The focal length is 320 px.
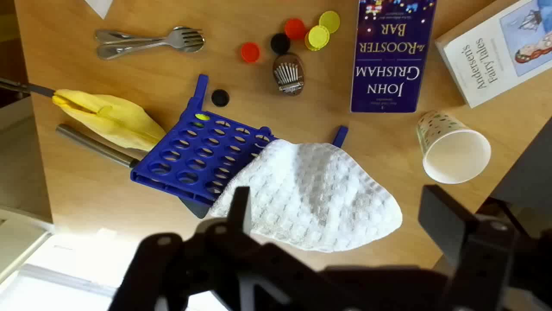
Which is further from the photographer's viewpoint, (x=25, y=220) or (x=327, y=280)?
(x=25, y=220)

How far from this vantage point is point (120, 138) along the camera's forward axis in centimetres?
57.4

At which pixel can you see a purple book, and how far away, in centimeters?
[387,56], 48.7 centimeters

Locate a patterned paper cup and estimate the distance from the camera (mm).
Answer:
(455, 151), 496 mm

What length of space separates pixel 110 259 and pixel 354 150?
28.09 inches

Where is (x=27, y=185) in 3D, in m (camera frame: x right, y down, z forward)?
(-0.764, 0.085, 0.965)

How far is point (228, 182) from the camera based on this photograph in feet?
1.368

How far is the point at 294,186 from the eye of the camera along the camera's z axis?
1.414 feet

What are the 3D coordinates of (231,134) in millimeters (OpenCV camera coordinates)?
(-74, -36, 505)

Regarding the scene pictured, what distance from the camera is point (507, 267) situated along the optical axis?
0.087 meters

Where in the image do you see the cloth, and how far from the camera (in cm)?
(318, 199), 41.8 cm

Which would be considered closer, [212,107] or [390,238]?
[212,107]

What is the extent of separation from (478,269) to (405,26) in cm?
45.6

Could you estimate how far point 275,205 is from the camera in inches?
15.14

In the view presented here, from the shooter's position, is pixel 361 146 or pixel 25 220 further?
pixel 25 220

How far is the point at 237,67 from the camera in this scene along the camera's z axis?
21.40 inches

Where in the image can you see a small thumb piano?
(287, 74)

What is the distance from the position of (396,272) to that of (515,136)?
1.937 feet

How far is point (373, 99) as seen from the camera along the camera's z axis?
523 mm

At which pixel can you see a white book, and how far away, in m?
(496, 52), 0.465 m

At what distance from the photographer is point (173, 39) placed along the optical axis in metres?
0.519

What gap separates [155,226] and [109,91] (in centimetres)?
33.5
